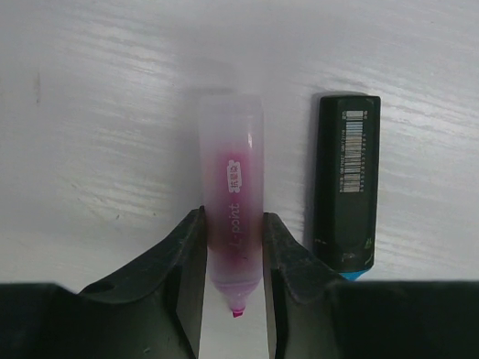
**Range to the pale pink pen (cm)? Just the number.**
12.4

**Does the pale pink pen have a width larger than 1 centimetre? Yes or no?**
Yes.

